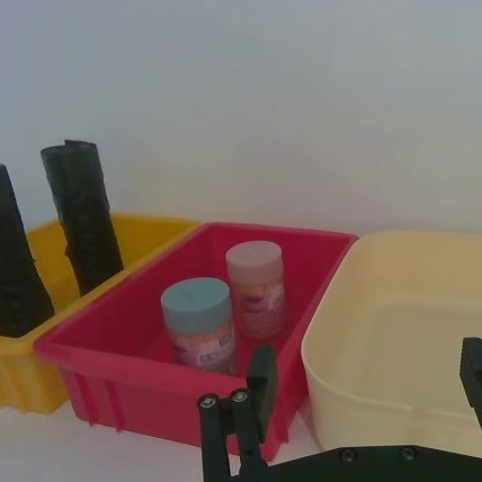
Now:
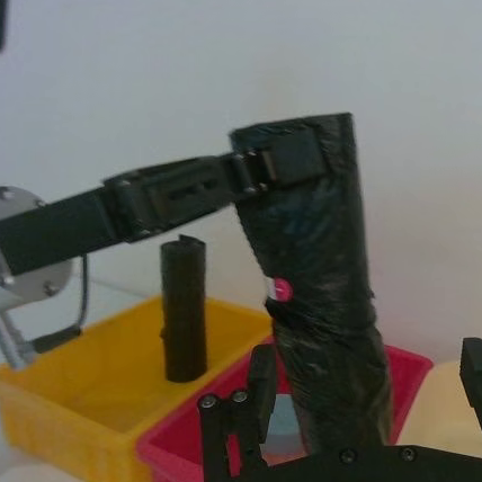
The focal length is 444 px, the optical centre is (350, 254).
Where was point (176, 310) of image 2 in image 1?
[76, 221]
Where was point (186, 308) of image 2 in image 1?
[87, 218]
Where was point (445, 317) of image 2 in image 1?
[368, 196]
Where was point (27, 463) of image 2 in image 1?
out of view
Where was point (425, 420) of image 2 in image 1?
[357, 296]
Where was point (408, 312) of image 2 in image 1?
[331, 198]
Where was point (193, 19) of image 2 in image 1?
out of view
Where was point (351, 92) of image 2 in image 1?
out of view
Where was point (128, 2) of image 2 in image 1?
out of view
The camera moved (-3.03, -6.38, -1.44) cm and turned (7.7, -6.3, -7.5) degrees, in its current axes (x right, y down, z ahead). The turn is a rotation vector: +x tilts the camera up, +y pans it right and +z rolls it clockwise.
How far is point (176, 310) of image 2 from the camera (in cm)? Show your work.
Match in image 1: (76, 221)
Lens distortion: small
Corrected for the turn = (76, 221) rotated by (-7.7, 6.3, 7.5) degrees = (143, 251)
Parallax in y = 251 - 310 = -59 px
Pixels from centre = 251 - 254 = -3 px
Depth = (focal length * move down - pixels from centre * move ahead) / parallax = (444 * (-6.38) - (-3) * (-1.44)) / (-59) = (-2832.72 - 4.32) / (-59) = -2837.04 / (-59) = 48.1 cm
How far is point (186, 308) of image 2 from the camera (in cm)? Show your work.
Match in image 1: (87, 218)
Lens distortion: small
Corrected for the turn = (87, 218) rotated by (-7.7, 6.3, 7.5) degrees = (153, 249)
Parallax in y = 249 - 308 = -59 px
Pixels from centre = 249 - 254 = -5 px
Depth = (focal length * move down - pixels from centre * move ahead) / parallax = (444 * (-6.38) - (-5) * (-1.44)) / (-59) = (-2832.72 - 7.2) / (-59) = -2839.92 / (-59) = 48.1 cm
